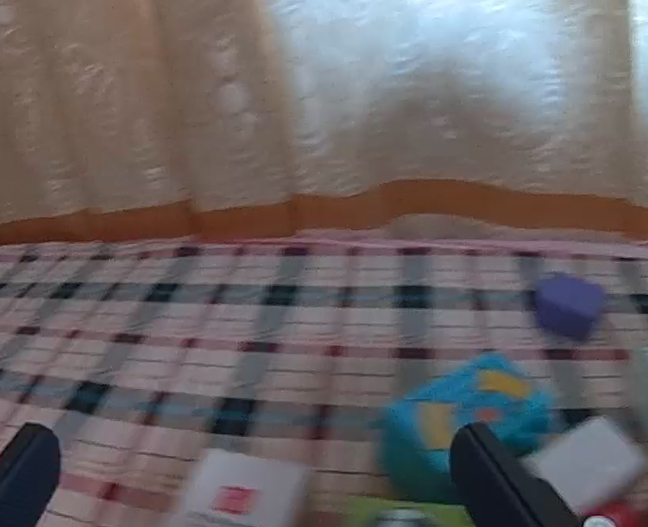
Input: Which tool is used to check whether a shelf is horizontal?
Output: A spirit level.
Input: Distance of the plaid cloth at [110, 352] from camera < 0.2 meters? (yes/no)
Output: No.
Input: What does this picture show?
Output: A gripper's view of a few small, colorful objects on a checked cloth in front of a light curtain.
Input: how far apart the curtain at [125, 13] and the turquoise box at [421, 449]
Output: My estimate is 0.331 meters.
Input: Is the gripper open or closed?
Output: It is open.
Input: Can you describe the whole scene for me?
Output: Several small objects, including a purple block, a turquoise item with yellow patches and some white items, sit on a plaid cloth. Behind them hangs a pale, shiny curtain with an orange-brown band along its lower edge. Two dark gripper fingers reach in from the bottom of the view.
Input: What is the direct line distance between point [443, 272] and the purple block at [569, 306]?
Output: Somewhere around 0.094 meters.
